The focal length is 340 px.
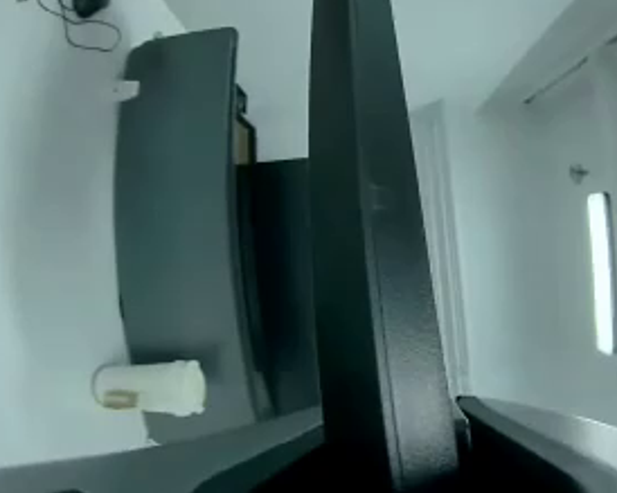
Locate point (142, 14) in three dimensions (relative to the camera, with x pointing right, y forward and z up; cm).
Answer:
(-42.1, 72.5, 51.7)

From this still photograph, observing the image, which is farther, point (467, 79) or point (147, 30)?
point (467, 79)

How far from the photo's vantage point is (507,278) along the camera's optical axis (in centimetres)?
300.2

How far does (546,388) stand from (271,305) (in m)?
3.620

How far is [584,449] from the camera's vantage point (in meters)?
0.055

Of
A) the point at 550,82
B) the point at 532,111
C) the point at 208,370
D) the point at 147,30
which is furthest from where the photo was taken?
the point at 532,111

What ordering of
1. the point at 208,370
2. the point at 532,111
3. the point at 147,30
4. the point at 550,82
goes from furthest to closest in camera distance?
the point at 532,111, the point at 550,82, the point at 147,30, the point at 208,370

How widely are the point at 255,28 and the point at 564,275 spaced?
3512 millimetres

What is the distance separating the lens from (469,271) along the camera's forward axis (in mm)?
3077

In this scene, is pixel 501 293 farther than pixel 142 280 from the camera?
Yes

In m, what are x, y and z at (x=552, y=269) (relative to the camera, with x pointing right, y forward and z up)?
(2.463, 2.896, -0.270)

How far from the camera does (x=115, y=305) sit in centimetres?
69.0

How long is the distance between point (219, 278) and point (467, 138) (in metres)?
3.174

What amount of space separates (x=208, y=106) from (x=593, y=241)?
2.505 metres

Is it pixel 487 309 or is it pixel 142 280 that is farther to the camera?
pixel 487 309

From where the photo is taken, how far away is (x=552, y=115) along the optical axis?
2754 mm

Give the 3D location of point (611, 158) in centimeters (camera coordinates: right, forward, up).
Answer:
(235.1, 194.2, 71.1)

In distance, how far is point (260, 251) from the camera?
780 mm

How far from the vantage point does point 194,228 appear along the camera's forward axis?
656mm

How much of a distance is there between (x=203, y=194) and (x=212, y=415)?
0.411 m

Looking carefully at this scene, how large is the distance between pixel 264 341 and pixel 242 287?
18.6cm

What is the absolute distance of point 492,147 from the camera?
3014 mm

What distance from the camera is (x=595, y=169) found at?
2218 millimetres
